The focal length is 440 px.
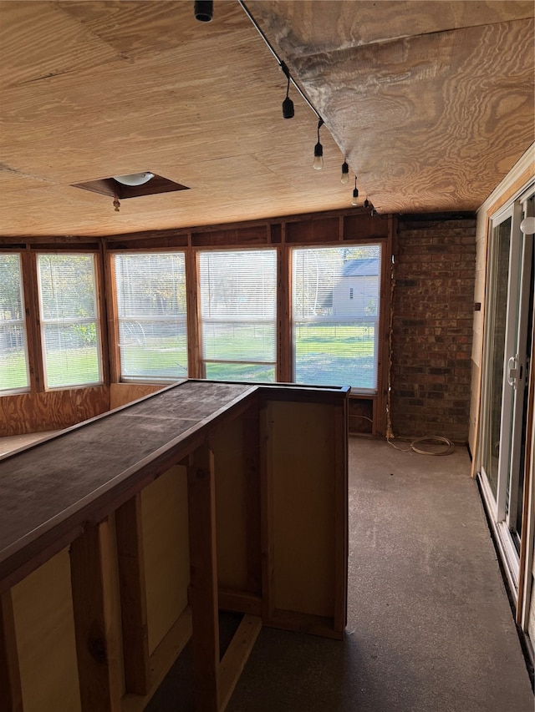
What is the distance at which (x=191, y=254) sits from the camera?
550 cm

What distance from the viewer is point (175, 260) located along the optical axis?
561cm

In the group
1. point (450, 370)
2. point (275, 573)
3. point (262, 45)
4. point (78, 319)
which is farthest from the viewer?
point (78, 319)

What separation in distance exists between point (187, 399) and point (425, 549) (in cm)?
190

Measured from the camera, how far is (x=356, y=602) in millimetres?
2354

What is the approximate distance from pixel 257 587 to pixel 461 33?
237 centimetres

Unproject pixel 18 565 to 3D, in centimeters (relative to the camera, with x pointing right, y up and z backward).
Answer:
(-45, -38, -81)

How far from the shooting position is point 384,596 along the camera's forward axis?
2.39 m

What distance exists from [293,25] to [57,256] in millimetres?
5154

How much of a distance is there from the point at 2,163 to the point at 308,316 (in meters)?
3.34

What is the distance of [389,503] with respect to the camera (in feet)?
11.3

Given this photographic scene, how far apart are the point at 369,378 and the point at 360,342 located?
42cm

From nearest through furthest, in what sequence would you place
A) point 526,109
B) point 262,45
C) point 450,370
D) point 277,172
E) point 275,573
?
point 262,45 → point 526,109 → point 275,573 → point 277,172 → point 450,370

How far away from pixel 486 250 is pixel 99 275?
15.1 ft

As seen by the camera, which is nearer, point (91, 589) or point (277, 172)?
point (91, 589)

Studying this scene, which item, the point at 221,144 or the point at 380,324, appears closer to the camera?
the point at 221,144

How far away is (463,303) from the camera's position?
15.1ft

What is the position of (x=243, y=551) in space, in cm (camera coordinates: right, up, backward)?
(-12, -98, -222)

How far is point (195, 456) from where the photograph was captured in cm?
158

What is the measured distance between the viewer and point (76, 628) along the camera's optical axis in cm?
105

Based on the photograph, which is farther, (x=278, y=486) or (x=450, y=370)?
(x=450, y=370)

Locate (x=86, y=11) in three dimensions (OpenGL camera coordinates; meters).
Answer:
(-0.50, 0.95, -1.22)

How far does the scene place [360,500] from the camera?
351 cm
